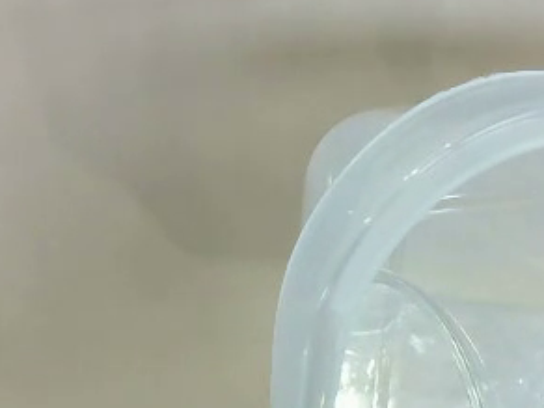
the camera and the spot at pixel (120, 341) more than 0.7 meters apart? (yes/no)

No

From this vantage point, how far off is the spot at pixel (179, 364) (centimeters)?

It's about 32.3 centimeters away.

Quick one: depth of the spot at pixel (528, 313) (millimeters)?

282 millimeters from the camera.

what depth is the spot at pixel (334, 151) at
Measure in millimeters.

About 304 millimeters.

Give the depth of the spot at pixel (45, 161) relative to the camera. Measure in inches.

The camera is 11.4 inches from the spot at pixel (45, 161).

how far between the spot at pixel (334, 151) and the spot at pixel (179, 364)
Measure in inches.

Around 5.0 inches, point to point.

